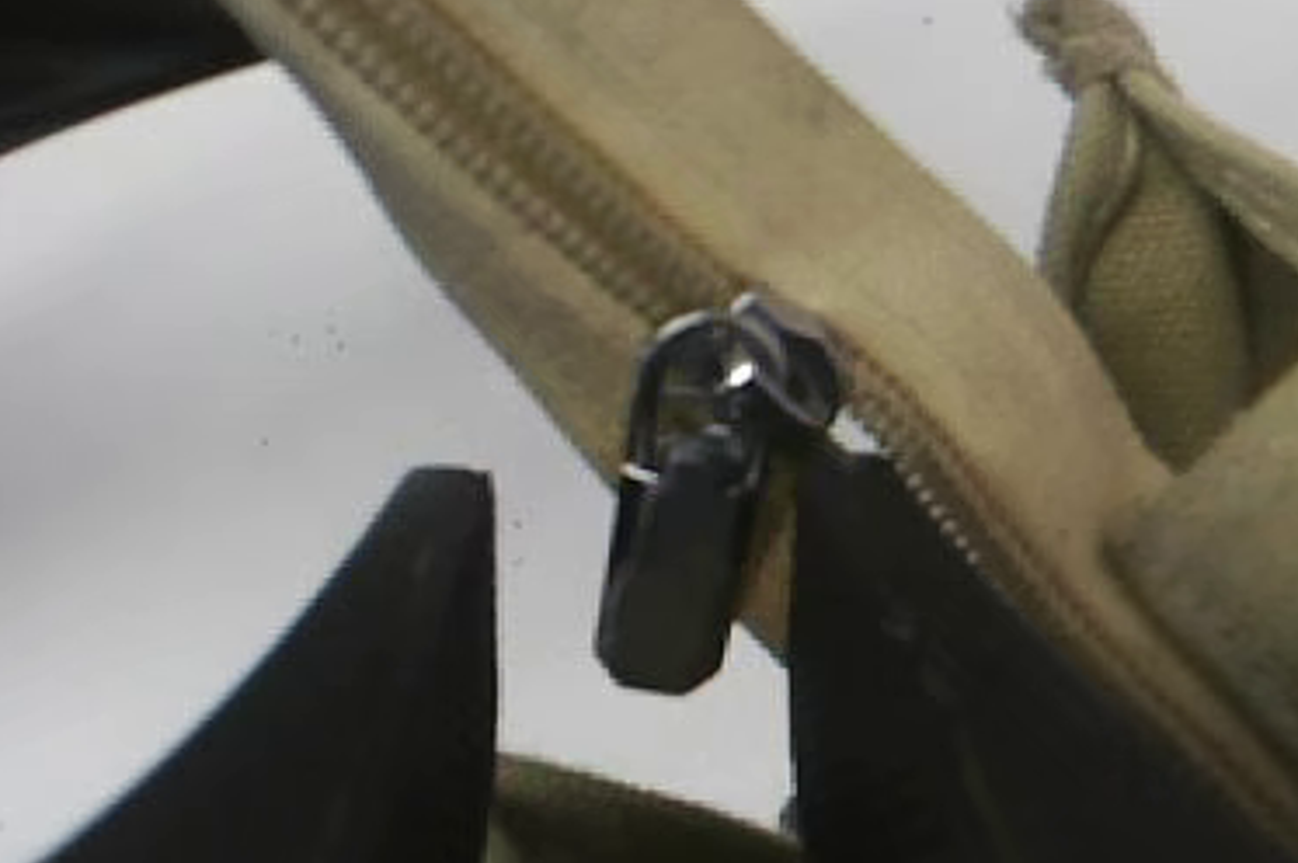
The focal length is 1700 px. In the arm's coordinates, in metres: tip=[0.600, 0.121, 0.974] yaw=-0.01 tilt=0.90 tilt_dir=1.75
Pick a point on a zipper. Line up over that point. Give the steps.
Zipper: pixel (419, 99)
Where the gripper would land: (649, 601)
Gap right in the picture ≈ -0.007 m
Gap up in the picture ≈ 0.023 m
Picture right, in the arm's axes = (cos(yaw), sin(yaw)) = (cos(-0.01), sin(-0.01)) = (1.000, -0.010)
Picture up, in the arm's axes = (-sin(yaw), cos(yaw)) = (0.010, 1.000)
Move = gap right × picture right + gap up × picture up = -0.007 × (1.000, -0.010) + 0.023 × (0.010, 1.000) = (-0.007, 0.023) m
Goal = tip + move = (0.600, 0.121) + (-0.007, 0.023) = (0.593, 0.144) m
Length of the move = √((-0.007)² + 0.023²) = 0.024 m
Lined up to begin with (within 0.02 m)? 0.024 ≥ 0.02, so no
